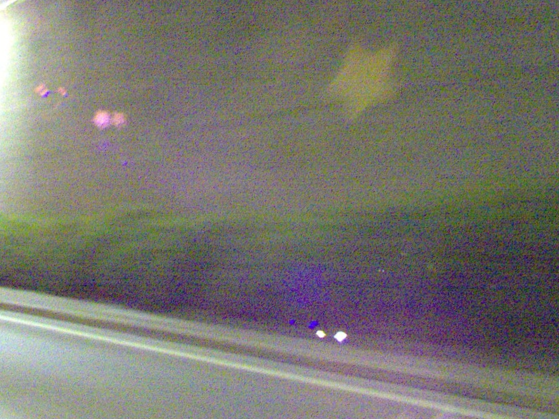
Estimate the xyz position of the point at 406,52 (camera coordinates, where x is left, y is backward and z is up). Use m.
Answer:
(-1.37, -6.85, 1.69)

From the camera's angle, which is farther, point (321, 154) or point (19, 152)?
point (19, 152)

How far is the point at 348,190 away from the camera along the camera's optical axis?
285 inches

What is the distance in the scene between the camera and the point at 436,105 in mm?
6778

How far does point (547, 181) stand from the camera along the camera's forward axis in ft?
18.1

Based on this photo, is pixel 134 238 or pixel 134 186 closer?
pixel 134 238

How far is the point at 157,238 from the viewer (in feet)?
24.0

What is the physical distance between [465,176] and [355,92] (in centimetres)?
176

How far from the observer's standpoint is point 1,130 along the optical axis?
11.2m

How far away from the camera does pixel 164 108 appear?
876 cm

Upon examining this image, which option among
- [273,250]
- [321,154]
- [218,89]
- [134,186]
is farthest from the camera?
[134,186]

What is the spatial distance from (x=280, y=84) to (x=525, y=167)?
3199mm

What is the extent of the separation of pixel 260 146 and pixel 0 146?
6410mm

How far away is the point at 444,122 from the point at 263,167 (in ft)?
7.65

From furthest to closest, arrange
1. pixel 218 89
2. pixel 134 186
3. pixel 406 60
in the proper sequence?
pixel 134 186, pixel 218 89, pixel 406 60

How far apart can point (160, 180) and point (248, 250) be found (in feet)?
9.23

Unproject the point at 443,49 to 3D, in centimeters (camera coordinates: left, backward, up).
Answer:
(-171, -669, 167)

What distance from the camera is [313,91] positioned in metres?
7.48

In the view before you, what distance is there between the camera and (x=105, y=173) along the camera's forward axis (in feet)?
31.5

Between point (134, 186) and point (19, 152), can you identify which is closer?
point (134, 186)

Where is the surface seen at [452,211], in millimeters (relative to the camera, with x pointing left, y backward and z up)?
(-1500, -5569, -13)

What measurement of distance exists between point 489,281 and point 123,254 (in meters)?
4.46

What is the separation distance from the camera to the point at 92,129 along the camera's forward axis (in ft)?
31.8
